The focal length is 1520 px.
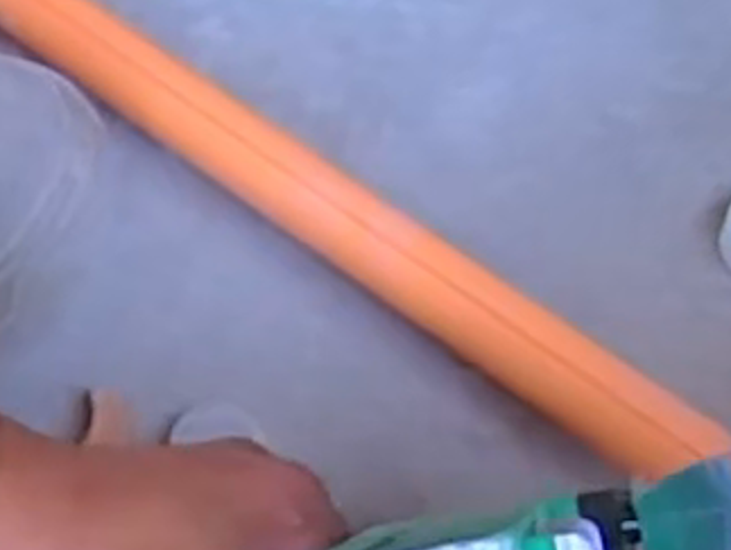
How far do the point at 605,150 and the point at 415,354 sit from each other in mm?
95

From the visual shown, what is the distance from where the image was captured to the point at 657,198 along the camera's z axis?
490mm

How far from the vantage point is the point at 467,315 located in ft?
1.443

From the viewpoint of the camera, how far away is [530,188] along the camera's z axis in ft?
1.638

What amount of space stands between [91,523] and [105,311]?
157mm

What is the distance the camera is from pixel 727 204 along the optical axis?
1.573 ft

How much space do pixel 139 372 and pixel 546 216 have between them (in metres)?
0.140

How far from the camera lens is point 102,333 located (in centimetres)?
47.7

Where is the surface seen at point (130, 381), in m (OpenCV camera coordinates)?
(-0.073, 0.033, 0.472)

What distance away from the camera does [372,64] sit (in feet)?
1.687

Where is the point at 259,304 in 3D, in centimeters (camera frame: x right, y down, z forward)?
(-3.4, 0.9, 48.3)

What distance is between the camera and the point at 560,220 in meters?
0.495

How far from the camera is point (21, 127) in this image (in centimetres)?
40.2

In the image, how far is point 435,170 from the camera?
50.3cm

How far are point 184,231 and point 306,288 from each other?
4.5cm

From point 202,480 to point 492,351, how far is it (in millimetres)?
117

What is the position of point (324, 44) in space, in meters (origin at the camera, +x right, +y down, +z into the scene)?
(-0.014, -0.080, 0.519)

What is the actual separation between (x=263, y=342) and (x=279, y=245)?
33 mm
